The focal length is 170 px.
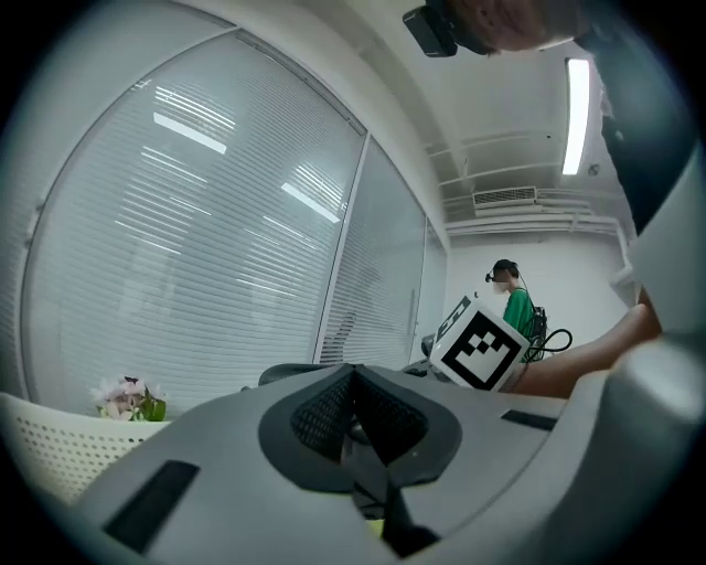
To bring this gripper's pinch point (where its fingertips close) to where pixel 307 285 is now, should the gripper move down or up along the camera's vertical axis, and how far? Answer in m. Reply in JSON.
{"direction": "up", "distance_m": 0.045}

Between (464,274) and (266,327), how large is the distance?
8.845ft

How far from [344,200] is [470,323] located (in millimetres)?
827

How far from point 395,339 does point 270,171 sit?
4.029 ft

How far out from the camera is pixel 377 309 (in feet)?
3.286

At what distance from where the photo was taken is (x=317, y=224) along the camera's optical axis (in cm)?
68.6

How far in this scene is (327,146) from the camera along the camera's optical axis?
2.313ft

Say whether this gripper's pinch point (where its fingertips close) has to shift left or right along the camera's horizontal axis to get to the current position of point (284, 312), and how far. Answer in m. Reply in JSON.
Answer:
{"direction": "left", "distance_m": 0.265}

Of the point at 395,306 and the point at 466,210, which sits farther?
the point at 466,210

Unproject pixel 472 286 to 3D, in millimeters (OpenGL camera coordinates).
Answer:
(1774, -47, -2167)

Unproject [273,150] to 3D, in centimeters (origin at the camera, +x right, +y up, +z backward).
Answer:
(-31.5, 52.2, -51.4)

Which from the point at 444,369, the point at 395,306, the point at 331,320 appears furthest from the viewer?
the point at 395,306

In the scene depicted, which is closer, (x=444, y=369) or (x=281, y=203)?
(x=444, y=369)

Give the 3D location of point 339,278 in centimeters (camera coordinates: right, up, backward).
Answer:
(-6.6, 2.1, -77.2)

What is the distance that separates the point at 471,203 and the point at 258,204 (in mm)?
3041

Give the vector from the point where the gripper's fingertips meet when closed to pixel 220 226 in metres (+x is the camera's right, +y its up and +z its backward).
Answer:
(-0.417, 0.227, -0.308)

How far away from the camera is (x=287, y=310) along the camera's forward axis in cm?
59.7

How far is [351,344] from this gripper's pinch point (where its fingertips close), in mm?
775

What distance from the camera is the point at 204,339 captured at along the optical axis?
0.386m

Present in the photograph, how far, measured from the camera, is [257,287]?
0.517 m

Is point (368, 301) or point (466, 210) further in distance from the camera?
point (466, 210)

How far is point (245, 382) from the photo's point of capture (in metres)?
0.469

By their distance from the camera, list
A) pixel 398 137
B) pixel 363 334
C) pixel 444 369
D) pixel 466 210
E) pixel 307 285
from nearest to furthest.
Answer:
1. pixel 444 369
2. pixel 307 285
3. pixel 363 334
4. pixel 398 137
5. pixel 466 210

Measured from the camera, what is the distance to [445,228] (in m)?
2.322

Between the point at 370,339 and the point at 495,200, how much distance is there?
2.434 meters

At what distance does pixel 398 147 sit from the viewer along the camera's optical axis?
1.270 meters

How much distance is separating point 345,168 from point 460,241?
253.7 centimetres
